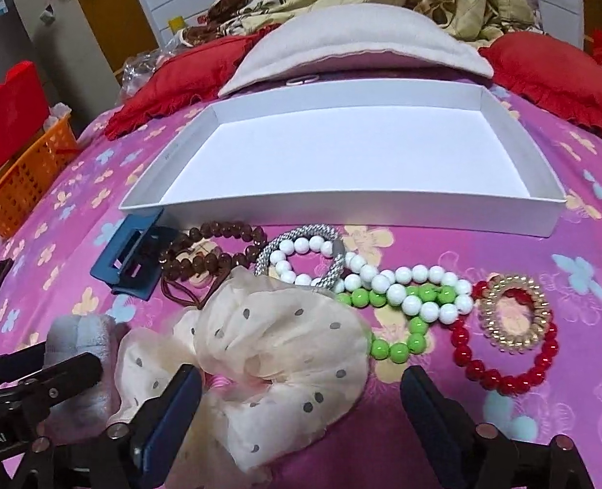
Tell me the distance from the viewpoint to the surface at (402, 303). (Unit: mm) Tell me briefly.
Its depth is about 134mm.

Tell me the distance from the viewpoint to the surface at (426, 153). (Unit: mm) Tell me briefly.
Its depth is about 232mm.

Tell me the distance from the viewpoint to the surface at (82, 109). (Unit: mm) Tell me briefly.
Its depth is about 1306mm.

Tell me the distance from the viewpoint to the surface at (152, 152). (Unit: mm) Tell me briefly.
Its depth is about 386mm.

Tell me the distance from the viewpoint to the surface at (241, 211). (Unit: mm) Tell me briefly.
Its depth is about 200mm.

Tell me the distance from the viewpoint to the surface at (354, 224). (Unit: mm) Tell me briefly.
Its depth is about 192mm.

Where along the depth axis is the surface at (516, 286), counting from the camera, in mm? Tell me briefly.
The surface at (516, 286) sits about 125mm away.

